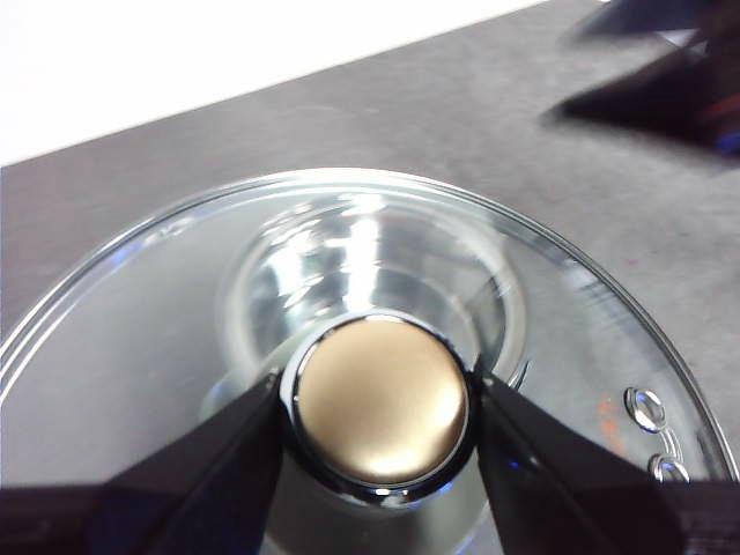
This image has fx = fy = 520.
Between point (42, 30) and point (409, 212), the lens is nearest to point (409, 212).
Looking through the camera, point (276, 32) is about 76.2 centimetres away.
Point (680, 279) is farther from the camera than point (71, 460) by 16.7 centimetres.
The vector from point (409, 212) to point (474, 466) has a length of 10.5 centimetres.
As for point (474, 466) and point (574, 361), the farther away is point (574, 361).
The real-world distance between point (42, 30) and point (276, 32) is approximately 29.9 centimetres.
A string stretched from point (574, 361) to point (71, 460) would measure 45.1 centimetres.
